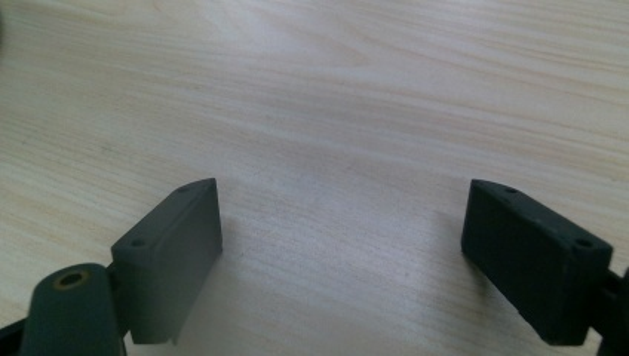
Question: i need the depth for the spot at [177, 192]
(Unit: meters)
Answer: 0.09 m

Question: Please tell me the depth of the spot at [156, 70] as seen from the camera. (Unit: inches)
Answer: 6 in

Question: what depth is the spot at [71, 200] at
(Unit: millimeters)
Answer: 134 mm

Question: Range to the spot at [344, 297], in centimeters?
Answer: 12 cm

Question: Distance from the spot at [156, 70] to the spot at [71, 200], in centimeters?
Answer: 7 cm

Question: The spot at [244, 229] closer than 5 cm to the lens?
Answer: No

